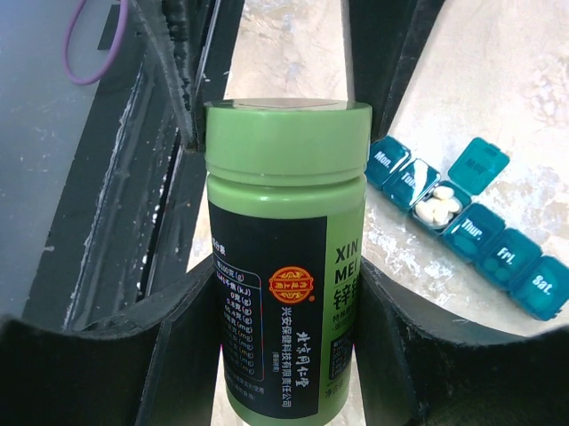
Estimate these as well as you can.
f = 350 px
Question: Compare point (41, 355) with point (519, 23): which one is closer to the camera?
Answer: Point (41, 355).

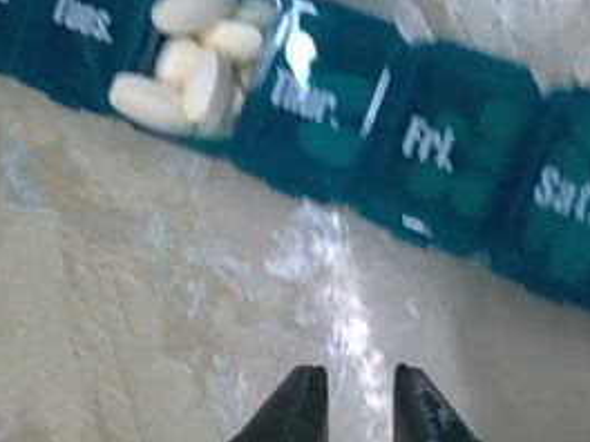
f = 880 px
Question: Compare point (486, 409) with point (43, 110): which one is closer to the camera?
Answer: Point (486, 409).

